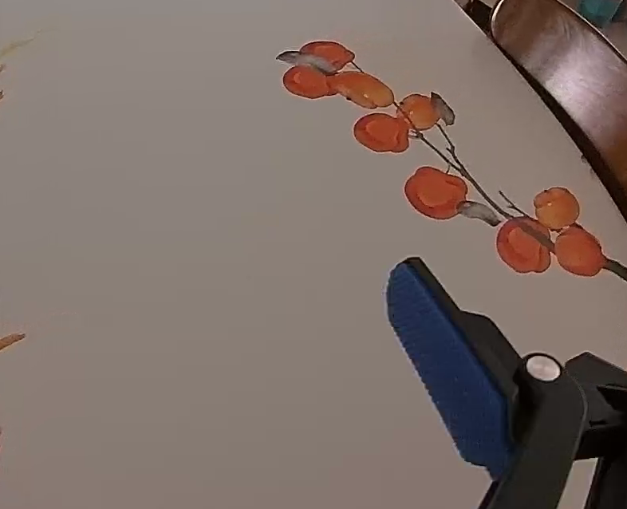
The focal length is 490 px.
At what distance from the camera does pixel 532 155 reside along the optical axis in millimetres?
481

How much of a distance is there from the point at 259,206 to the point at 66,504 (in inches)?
10.25

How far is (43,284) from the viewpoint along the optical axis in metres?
0.312

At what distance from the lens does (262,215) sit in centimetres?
38.1

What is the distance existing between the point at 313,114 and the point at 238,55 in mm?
106

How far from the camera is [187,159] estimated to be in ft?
1.281

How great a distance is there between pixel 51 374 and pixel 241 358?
12.6 cm

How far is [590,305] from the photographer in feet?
1.332

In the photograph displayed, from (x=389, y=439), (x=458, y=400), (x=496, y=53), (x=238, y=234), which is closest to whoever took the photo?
(x=458, y=400)

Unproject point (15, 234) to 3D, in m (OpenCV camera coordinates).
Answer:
(-0.221, -0.007, 0.323)

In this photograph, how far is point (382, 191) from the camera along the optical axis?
0.416 meters

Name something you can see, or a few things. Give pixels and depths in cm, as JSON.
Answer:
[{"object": "painted bench", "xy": [173, 132], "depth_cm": 40.1}]

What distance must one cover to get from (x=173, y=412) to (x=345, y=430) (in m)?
0.111

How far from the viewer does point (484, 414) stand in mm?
82

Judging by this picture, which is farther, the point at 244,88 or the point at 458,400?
the point at 244,88

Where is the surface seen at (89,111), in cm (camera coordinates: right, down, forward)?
(-19.8, -12.5, 39.2)

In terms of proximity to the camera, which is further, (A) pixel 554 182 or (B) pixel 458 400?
(A) pixel 554 182

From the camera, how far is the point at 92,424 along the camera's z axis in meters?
0.280
